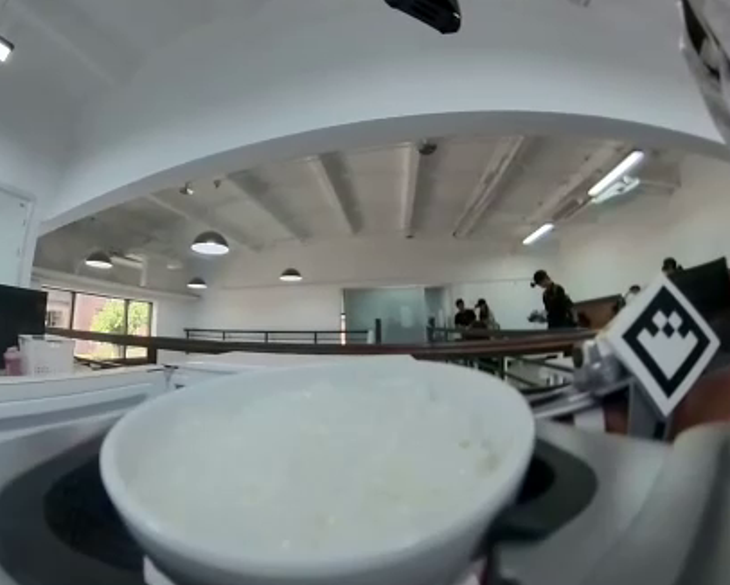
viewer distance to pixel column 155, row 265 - 4271 mm
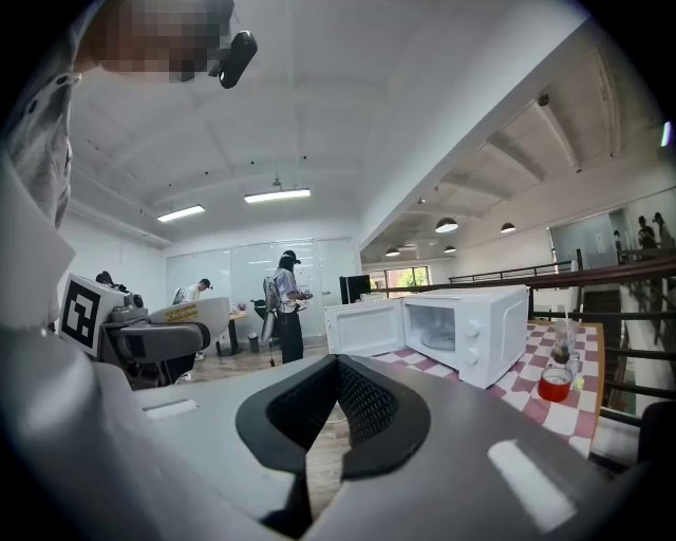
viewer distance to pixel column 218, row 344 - 2669 mm
